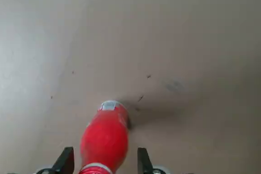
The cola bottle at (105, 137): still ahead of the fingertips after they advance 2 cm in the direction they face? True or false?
false
